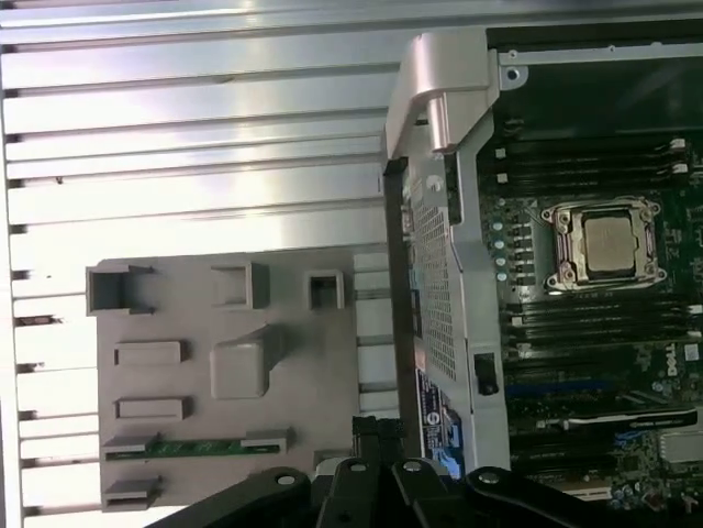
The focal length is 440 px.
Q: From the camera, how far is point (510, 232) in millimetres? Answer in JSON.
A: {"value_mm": 361}
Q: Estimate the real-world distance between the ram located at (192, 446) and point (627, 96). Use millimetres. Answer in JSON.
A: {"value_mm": 407}
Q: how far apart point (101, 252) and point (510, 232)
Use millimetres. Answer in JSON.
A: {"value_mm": 347}
